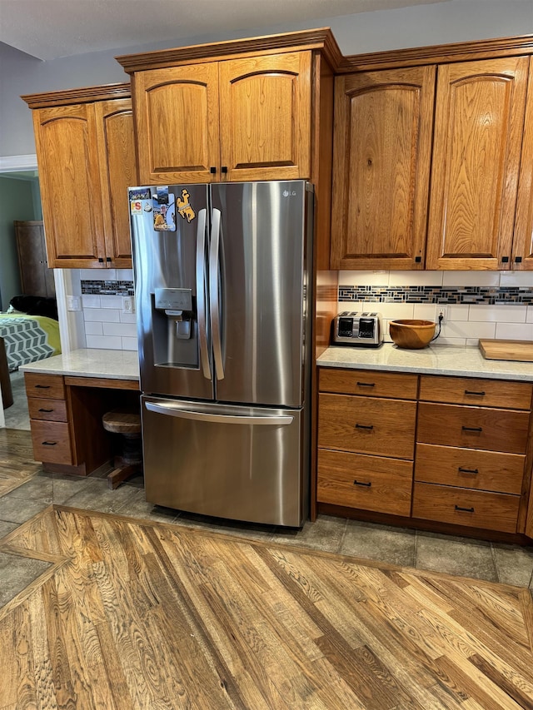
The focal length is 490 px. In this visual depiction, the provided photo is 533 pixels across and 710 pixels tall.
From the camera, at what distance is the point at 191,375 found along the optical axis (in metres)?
2.46

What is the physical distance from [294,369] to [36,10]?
236 centimetres

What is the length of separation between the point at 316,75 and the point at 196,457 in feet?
6.23

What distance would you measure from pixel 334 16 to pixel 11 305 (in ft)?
20.3

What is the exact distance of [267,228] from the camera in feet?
7.13

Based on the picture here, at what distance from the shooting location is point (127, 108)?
2.77 m

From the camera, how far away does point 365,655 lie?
5.83ft

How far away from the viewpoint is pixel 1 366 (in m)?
4.63

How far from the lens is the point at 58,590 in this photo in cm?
213

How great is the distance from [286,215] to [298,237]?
112mm

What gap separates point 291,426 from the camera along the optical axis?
235cm

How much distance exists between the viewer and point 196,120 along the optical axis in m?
2.34

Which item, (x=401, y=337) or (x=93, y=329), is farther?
(x=93, y=329)

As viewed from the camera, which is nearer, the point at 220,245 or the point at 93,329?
the point at 220,245

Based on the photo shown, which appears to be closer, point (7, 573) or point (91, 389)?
point (7, 573)

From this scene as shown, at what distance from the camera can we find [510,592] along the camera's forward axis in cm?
208

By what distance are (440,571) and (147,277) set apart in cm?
196

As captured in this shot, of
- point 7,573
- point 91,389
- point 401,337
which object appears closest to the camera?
point 7,573

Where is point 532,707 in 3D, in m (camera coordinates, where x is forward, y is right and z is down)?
(1.57, 0.86, 1.13)

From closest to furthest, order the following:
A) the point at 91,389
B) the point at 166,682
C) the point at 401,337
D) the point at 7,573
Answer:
the point at 166,682
the point at 7,573
the point at 401,337
the point at 91,389

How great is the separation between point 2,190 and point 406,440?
790cm

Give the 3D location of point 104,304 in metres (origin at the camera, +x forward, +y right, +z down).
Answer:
(3.49, -1.16, -0.36)

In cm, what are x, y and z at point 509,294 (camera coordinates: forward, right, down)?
(271, 135, -34)
